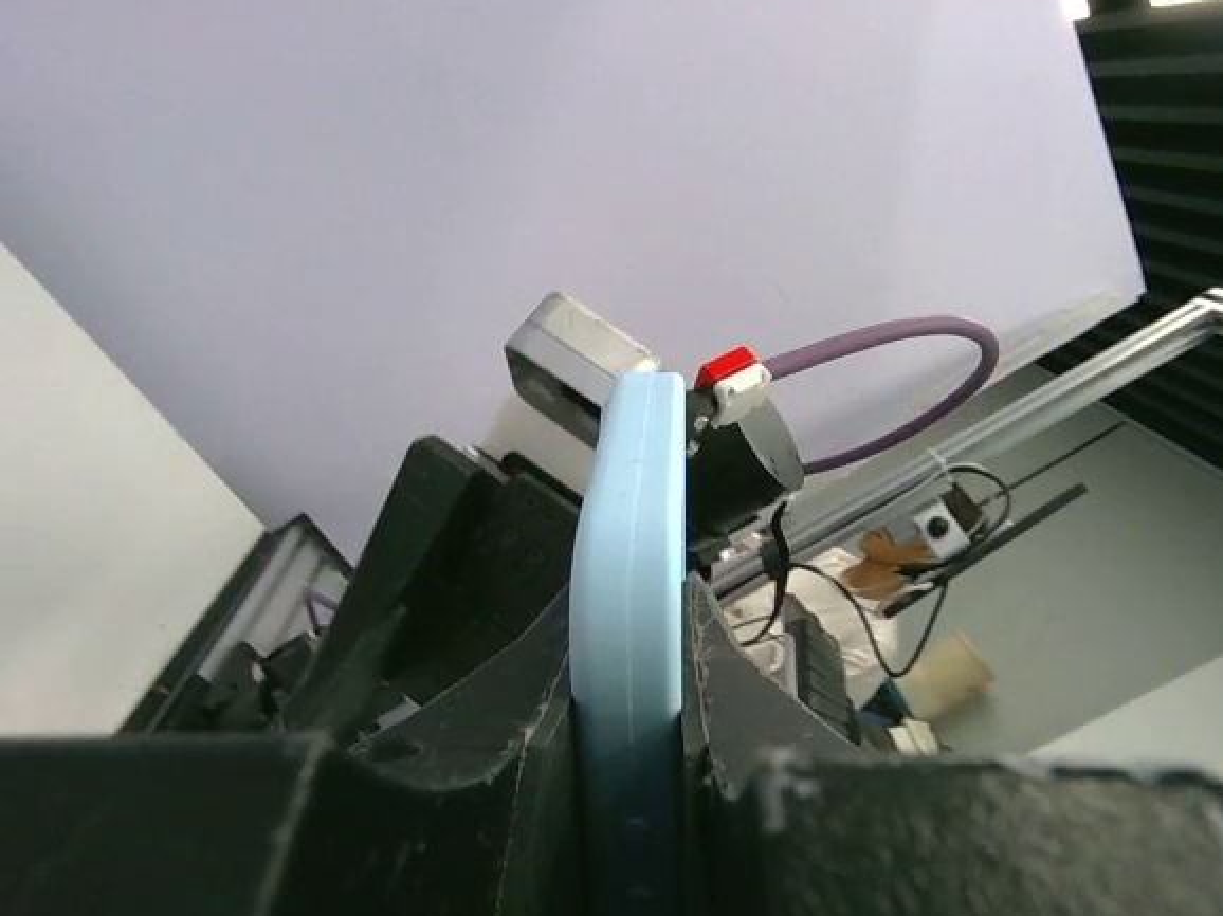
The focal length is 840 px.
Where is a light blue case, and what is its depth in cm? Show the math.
Location: (631, 525)
Edge pixels: (571, 682), (679, 683)
Size in the image = √((679 - 571)² + (683 - 682)²) = 108 px
Real size ≈ 1.2 cm
Distance = focal length × real size / size in the image = 840 × 1.2 / 108 = 9.3 cm
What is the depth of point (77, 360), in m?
0.67
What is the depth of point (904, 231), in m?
0.84
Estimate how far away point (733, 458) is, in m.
0.31
